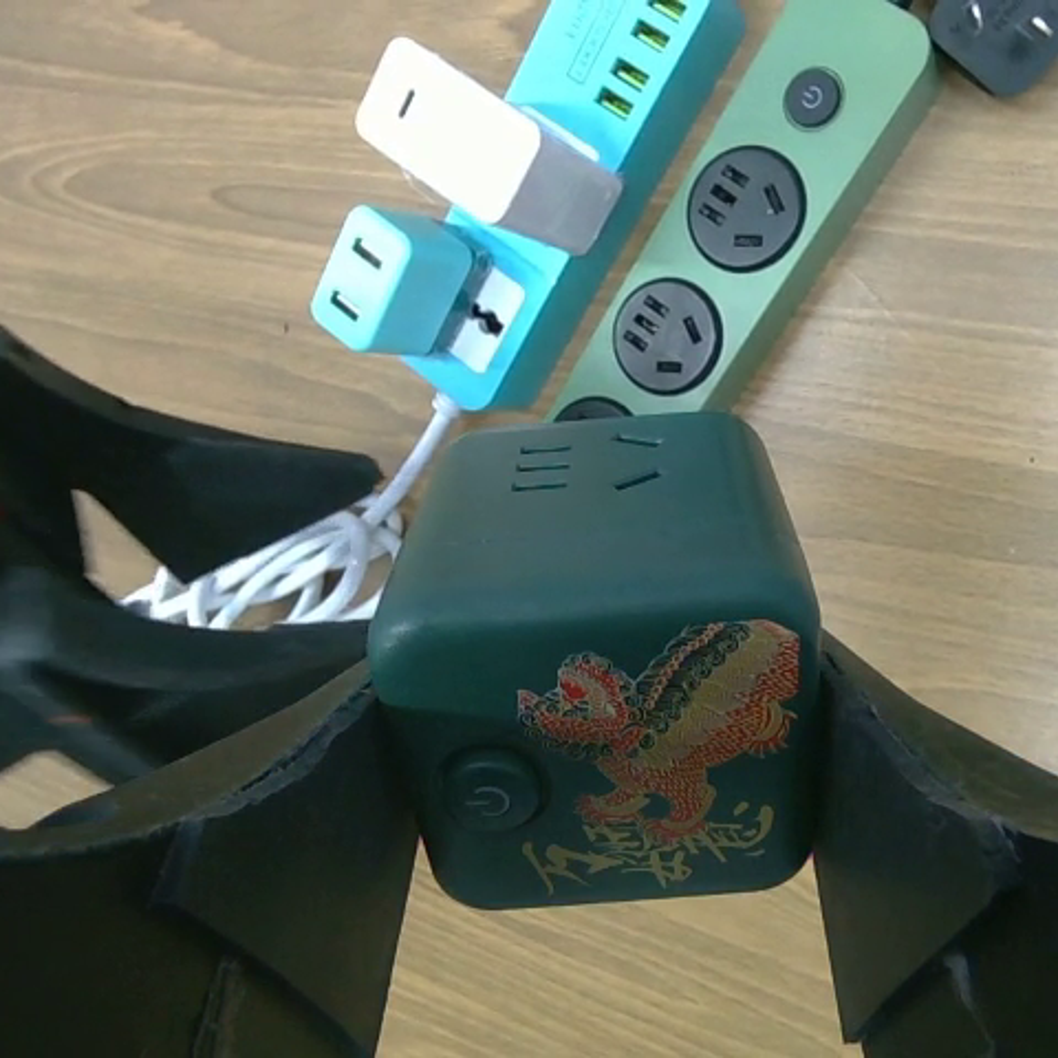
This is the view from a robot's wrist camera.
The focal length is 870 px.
What's the real length of the white charger near 479,146, longest dimension?
approx. 0.074 m

how wide the white charger near 479,146 is?
approx. 0.029 m

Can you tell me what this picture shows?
A black gripper holds a dark green cube-shaped socket with a colourful mythical beast on it, above a wooden surface with power strips and chargers.

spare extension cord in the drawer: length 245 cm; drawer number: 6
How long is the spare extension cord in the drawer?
245 cm

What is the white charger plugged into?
The white charger is plugged into the bright blue power strip.

How far should the jaws open to grab the dark green cube adaptor near 600,640?
approx. 0.055 m

